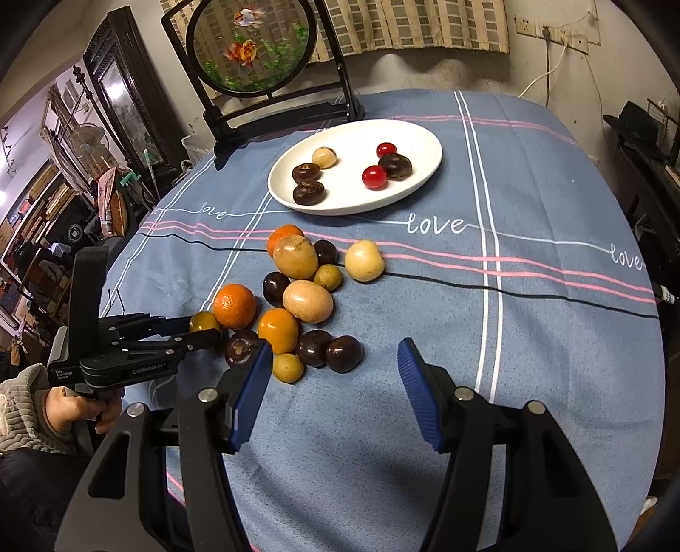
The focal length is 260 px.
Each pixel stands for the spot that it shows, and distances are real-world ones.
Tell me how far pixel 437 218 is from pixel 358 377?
0.603ft

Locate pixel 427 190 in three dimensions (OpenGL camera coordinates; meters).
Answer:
(0.112, 0.107, -0.298)

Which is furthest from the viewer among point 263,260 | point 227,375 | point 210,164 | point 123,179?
point 123,179

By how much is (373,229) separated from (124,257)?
0.541m

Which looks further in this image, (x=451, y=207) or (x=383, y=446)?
(x=451, y=207)

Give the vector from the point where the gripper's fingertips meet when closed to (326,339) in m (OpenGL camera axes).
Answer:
(-0.010, -0.015, -0.083)

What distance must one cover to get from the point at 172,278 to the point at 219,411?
0.344 metres

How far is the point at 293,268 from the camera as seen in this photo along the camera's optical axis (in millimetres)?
241

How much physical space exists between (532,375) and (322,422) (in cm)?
17.1

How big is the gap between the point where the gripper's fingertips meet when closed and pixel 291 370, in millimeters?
91

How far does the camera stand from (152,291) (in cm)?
34.7

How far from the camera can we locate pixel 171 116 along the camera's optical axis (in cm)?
116.8

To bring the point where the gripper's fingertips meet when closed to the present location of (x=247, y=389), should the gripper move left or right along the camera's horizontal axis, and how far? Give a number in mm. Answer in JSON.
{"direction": "left", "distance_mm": 33}

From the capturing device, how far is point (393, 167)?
0.309 meters

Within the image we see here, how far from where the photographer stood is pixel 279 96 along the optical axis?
454 millimetres

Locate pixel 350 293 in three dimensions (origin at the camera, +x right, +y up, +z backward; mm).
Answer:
(13, -15, -251)

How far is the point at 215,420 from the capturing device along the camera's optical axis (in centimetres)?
6.7

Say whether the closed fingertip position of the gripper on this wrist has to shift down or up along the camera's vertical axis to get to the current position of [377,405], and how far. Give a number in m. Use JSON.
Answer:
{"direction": "down", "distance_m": 0.061}

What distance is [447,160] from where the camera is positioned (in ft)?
1.047

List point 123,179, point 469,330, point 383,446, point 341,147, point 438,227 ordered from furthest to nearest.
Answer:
point 123,179
point 341,147
point 438,227
point 469,330
point 383,446

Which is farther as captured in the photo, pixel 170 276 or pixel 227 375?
pixel 170 276

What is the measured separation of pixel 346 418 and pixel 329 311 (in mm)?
94

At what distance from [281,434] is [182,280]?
0.850 feet

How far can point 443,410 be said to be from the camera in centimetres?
7.0

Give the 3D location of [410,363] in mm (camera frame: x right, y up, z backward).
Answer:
(31, -36, -102)

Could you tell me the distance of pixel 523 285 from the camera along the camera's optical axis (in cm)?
19.1

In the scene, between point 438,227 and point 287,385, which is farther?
point 438,227
